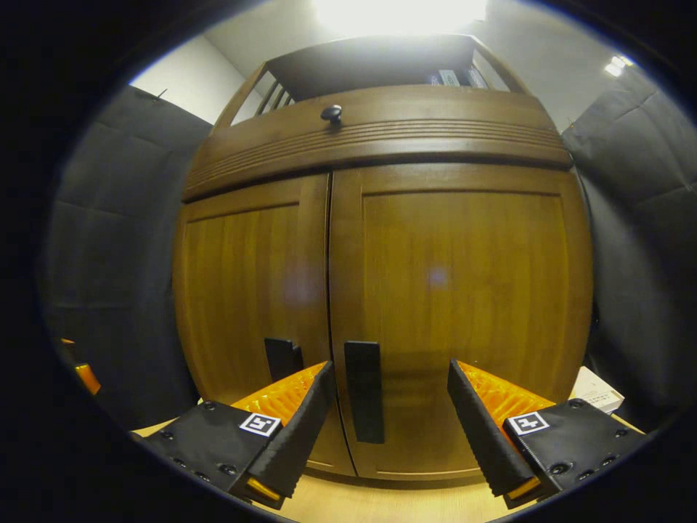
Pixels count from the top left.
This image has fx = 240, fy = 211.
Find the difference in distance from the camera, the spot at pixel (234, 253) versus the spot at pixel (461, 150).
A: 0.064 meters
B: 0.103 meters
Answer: A: 0.064 meters
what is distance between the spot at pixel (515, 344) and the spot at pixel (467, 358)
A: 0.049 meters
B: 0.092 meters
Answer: A: 0.049 meters
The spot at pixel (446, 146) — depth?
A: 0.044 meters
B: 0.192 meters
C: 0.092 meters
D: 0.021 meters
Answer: B: 0.192 meters
